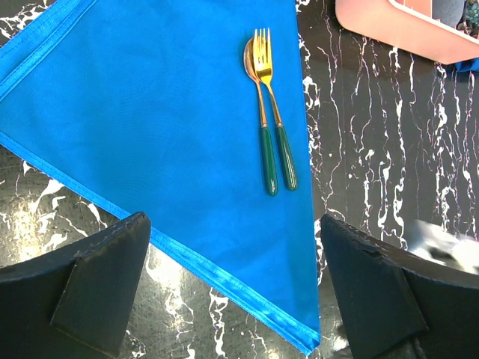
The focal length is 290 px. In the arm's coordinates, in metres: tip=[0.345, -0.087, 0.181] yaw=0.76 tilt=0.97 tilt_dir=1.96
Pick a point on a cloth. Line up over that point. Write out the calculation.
Cloth: pixel (129, 96)
Where the gripper would land: (161, 201)
Error right in the picture ≈ -0.034 m
Error up in the picture ≈ 0.102 m
Picture right, in the arm's axes = (cos(yaw), sin(yaw)) = (cos(0.76), sin(0.76)) = (0.725, 0.689)
Picture up, in the arm's axes = (-sin(yaw), cos(yaw)) = (-0.689, 0.725)
Move = error right · picture right + error up · picture up = -0.034 · (0.725, 0.689) + 0.102 · (-0.689, 0.725) = (-0.095, 0.051) m
New position = tip + move = (0.345, -0.087) + (-0.095, 0.051) = (0.250, -0.036) m
Length of the move = √((-0.095)² + 0.051²) = 0.108 m
Lined up to begin with (within 0.02 m)? 0.108 ≥ 0.02, so no
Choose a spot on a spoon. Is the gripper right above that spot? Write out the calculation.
Spoon: pixel (266, 145)
Where the gripper would land: (161, 201)
Error right in the picture ≈ 0.121 m
Error up in the picture ≈ 0.066 m
Picture right, in the arm's axes = (cos(yaw), sin(yaw)) = (cos(0.76), sin(0.76)) = (0.725, 0.689)
Picture up, in the arm's axes = (-sin(yaw), cos(yaw)) = (-0.689, 0.725)
Move = error right · picture right + error up · picture up = 0.121 · (0.725, 0.689) + 0.066 · (-0.689, 0.725) = (0.042, 0.131) m
New position = tip + move = (0.345, -0.087) + (0.042, 0.131) = (0.387, 0.044) m
Length of the move = √(0.042² + 0.131²) = 0.138 m
Lined up (within 0.02 m)? 0.138 ≥ 0.02, so no
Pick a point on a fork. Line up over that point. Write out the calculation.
Fork: pixel (262, 45)
Where the gripper would land: (161, 201)
Error right in the picture ≈ 0.107 m
Error up in the picture ≈ 0.180 m
Picture right, in the arm's axes = (cos(yaw), sin(yaw)) = (cos(0.76), sin(0.76)) = (0.725, 0.689)
Picture up, in the arm's axes = (-sin(yaw), cos(yaw)) = (-0.689, 0.725)
Move = error right · picture right + error up · picture up = 0.107 · (0.725, 0.689) + 0.180 · (-0.689, 0.725) = (-0.046, 0.204) m
New position = tip + move = (0.345, -0.087) + (-0.046, 0.204) = (0.299, 0.117) m
Length of the move = √((-0.046)² + 0.204²) = 0.209 m
Lined up to begin with (within 0.02 m)? 0.209 ≥ 0.02, so no
